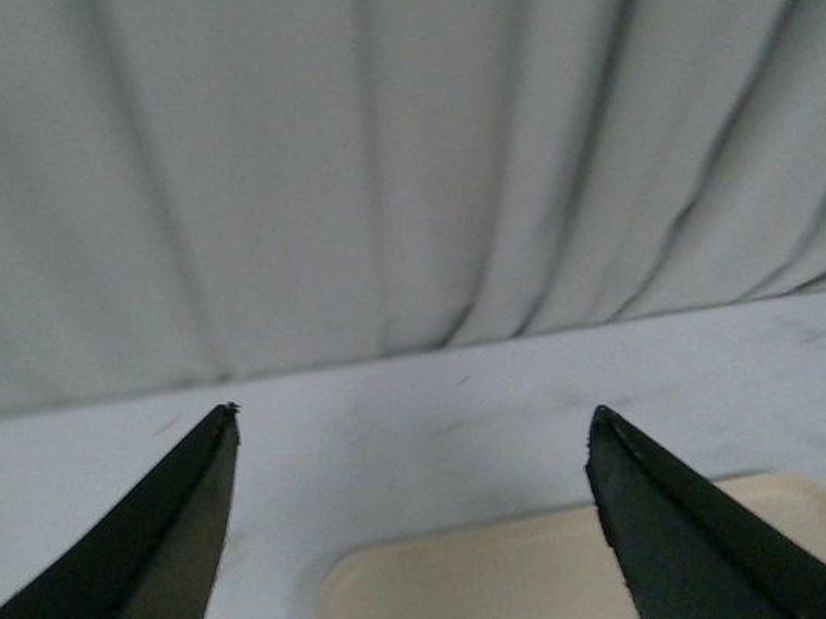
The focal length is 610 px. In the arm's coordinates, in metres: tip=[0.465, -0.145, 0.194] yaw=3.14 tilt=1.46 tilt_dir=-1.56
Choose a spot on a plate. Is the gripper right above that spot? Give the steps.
Plate: pixel (468, 569)
Spot straight below the gripper: below the picture
Offset right in the picture: about 0.050 m
Offset up in the picture: about 0.109 m
Picture right, in the arm's axes = (cos(yaw), sin(yaw)) = (cos(3.14), sin(3.14)) = (-1.000, 0.002)
Picture up, in the arm's axes = (-sin(yaw), cos(yaw)) = (-0.002, -1.000)
Move = offset right * picture right + offset up * picture up = 0.050 * (-1.000, 0.002) + 0.109 * (-0.002, -1.000) = (-0.050, -0.109) m
New position = tip + move = (0.465, -0.145) + (-0.050, -0.109) = (0.415, -0.254) m
Distance to move = sqrt((-0.050)^2 + (-0.109)^2) = 0.120 m
Lined up (within 0.02 m)? 0.120 >= 0.02, so no
